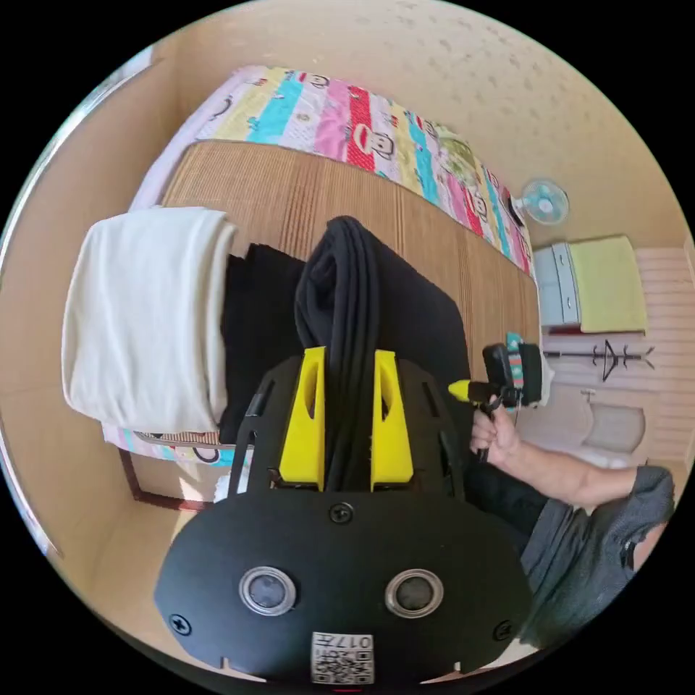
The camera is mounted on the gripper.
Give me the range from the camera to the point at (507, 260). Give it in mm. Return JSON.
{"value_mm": 866}
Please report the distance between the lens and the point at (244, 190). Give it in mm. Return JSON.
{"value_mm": 327}
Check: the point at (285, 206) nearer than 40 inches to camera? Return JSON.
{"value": true}
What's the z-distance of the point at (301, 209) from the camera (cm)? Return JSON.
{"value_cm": 39.4}
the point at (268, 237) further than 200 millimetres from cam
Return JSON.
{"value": true}
